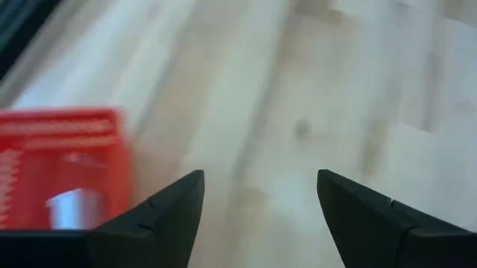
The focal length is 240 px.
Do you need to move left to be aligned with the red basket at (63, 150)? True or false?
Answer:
true
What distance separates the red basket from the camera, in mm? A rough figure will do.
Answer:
202
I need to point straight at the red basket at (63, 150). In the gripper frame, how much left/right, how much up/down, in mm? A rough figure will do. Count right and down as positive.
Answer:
-160, 25
